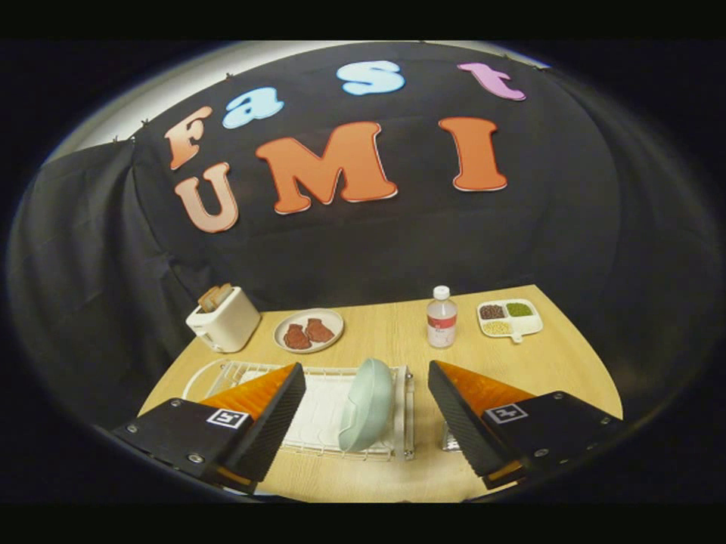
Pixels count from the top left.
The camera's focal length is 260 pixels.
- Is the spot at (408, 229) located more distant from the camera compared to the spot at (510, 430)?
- yep
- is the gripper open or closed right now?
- it's open
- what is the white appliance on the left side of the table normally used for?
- it's a toaster, used for toasting slices of bread.
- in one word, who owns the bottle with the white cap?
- unknown
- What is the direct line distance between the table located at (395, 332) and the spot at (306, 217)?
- 0.366 meters
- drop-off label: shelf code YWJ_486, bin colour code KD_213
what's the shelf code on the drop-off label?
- the shelf code is YWJ_486.
